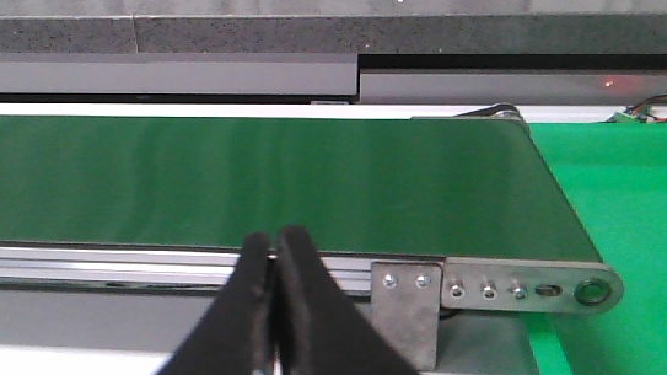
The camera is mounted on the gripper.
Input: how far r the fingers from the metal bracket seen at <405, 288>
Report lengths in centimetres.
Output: That's about 19.2 cm.
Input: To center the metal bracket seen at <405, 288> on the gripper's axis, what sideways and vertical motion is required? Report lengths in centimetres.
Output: The gripper should go 6.3 cm to the right and 11.1 cm down.
